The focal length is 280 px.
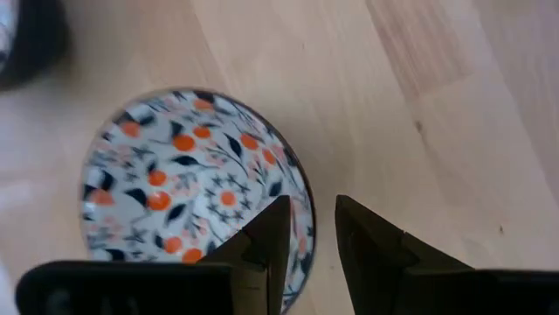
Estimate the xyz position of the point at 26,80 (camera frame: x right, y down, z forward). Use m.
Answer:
(-0.201, -0.063, 0.220)

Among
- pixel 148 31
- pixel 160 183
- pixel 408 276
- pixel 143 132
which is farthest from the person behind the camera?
pixel 148 31

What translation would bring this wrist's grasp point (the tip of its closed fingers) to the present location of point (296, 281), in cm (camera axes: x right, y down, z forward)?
(-0.4, 3.4, 1.6)

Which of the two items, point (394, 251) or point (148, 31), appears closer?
point (394, 251)

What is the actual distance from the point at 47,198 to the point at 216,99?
196mm

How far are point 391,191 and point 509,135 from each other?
0.068 m

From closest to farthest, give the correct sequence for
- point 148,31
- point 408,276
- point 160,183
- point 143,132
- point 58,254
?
1. point 408,276
2. point 143,132
3. point 160,183
4. point 148,31
5. point 58,254

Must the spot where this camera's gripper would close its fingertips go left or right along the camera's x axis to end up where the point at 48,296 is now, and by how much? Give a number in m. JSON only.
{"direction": "left", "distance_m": 0.041}

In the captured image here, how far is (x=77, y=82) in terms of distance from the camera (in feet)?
0.687

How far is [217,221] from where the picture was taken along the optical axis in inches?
7.06

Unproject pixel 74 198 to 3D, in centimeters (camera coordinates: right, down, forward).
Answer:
(-16.2, 2.9, 21.9)

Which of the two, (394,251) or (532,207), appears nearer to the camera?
(394,251)

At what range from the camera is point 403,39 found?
158 millimetres

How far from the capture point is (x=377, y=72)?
16.2cm

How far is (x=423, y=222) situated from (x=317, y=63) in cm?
11.2

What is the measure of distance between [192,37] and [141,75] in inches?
1.83

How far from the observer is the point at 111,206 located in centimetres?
15.4

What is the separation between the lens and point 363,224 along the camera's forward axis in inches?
3.13

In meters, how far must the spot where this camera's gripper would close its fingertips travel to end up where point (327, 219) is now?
0.071

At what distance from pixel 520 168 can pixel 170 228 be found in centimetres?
20.2

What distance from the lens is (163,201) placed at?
17.2cm

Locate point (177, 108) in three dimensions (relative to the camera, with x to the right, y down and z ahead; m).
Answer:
(-0.051, -0.025, 0.139)

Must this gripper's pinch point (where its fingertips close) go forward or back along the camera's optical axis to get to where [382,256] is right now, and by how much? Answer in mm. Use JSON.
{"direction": "back", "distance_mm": 45}

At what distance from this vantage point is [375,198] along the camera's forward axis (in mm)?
168

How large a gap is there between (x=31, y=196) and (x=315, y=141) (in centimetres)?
23.7

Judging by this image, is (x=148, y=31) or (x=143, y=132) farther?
(x=148, y=31)

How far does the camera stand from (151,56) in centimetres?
19.3
